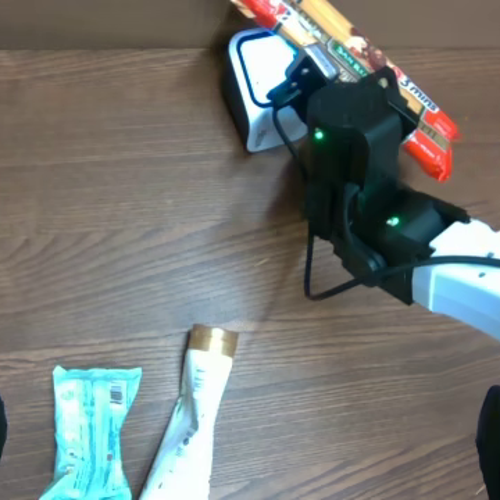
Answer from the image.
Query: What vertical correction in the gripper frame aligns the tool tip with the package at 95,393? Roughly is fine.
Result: 0.25 meters down.
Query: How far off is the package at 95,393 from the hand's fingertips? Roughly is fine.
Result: Approximately 0.38 meters.
